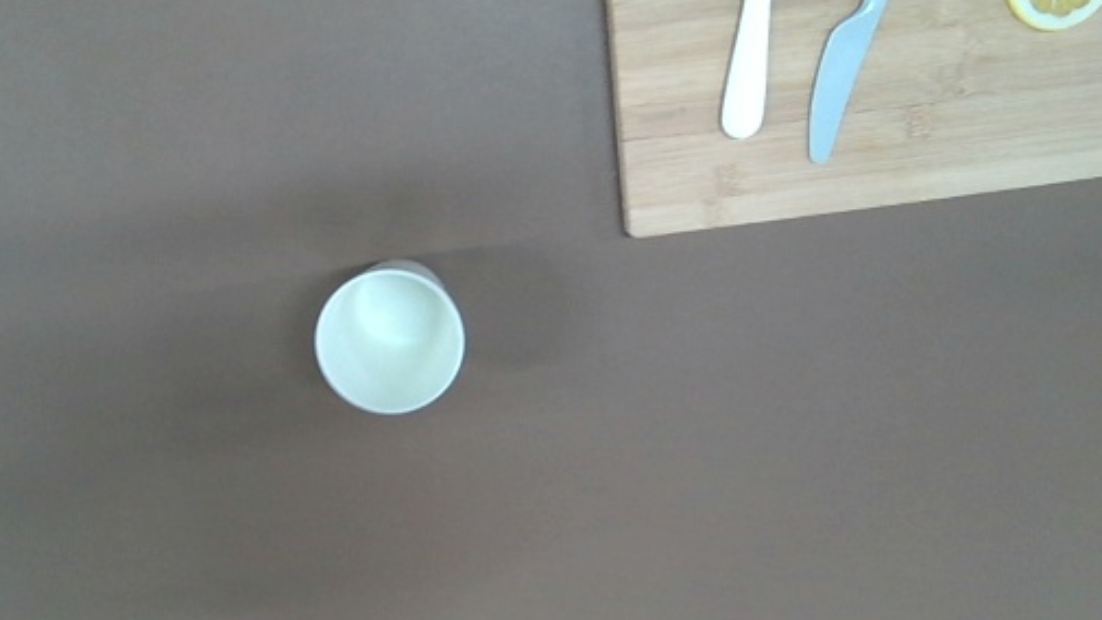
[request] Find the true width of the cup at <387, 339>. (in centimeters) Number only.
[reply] 8.3
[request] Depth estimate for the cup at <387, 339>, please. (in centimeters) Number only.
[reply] 50.2
